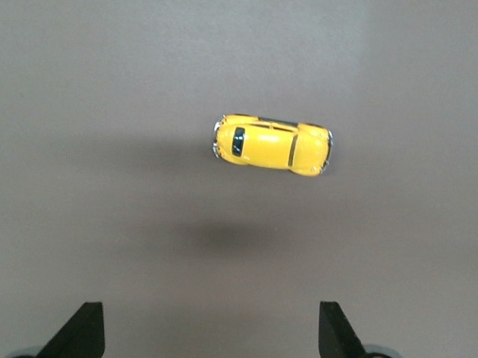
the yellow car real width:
4.3 cm
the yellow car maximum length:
10.9 cm
